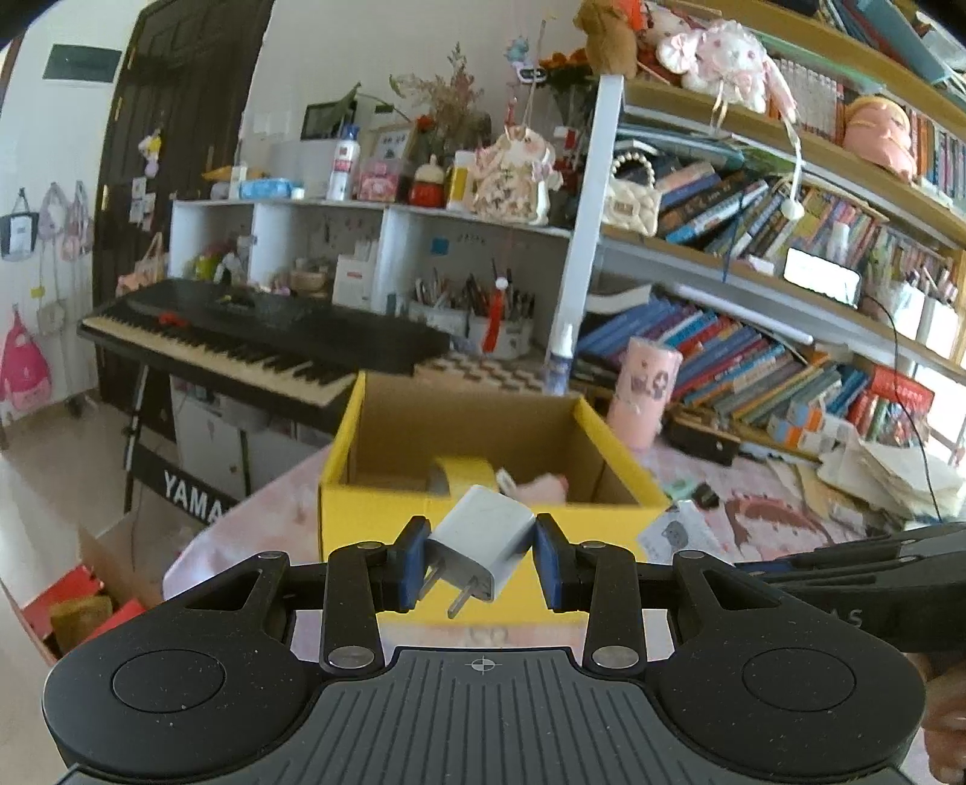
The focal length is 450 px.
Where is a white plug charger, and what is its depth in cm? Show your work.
Position in the image: (483, 547)
Edges: (435, 528), (510, 577)
Size in the image = sqrt((510 - 435)^2 + (577 - 528)^2) = 90 px
Physical size ≈ 2.7 cm
Distance from the camera = focal length * physical size / size in the image = 450 * 2.7 / 90 = 13.5 cm
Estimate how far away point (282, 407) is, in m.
0.619
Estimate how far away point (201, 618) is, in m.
0.062
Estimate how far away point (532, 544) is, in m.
0.137
